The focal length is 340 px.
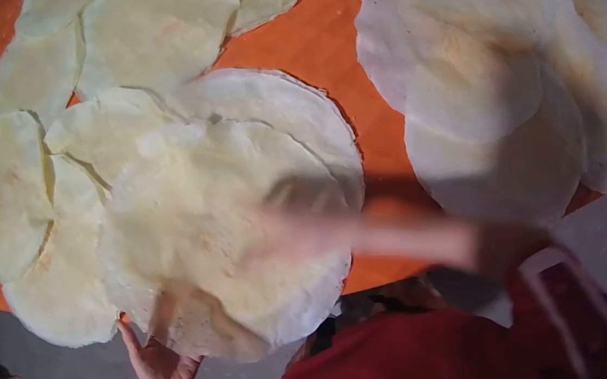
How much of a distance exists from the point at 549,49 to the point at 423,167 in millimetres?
380

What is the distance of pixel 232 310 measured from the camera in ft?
1.47

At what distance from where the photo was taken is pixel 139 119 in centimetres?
50.4

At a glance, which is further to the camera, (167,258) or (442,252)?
(167,258)

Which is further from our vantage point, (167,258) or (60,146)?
(60,146)

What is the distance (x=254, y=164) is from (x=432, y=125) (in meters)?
0.28

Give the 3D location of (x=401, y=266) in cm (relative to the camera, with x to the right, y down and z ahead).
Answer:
(14.1, 11.6, 46.9)

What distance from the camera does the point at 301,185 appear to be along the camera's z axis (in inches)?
18.96

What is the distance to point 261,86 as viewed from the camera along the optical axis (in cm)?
50.6

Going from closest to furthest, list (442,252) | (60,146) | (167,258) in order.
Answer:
(442,252) < (167,258) < (60,146)

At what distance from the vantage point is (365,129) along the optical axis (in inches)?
19.15

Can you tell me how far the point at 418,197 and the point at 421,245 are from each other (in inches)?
6.78

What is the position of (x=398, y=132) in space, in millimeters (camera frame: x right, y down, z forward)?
(143, -84, 486)

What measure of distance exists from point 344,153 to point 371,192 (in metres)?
0.07

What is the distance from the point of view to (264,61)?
1.710ft

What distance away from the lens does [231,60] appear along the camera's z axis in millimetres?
525

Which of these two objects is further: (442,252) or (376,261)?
(376,261)

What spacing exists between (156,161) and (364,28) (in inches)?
15.94

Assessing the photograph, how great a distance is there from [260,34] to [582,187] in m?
0.65

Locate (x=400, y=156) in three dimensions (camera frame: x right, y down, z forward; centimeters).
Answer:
(14.3, -4.7, 48.1)

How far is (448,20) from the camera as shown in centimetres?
51.2

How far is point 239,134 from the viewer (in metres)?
0.49

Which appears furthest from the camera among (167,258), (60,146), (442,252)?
(60,146)
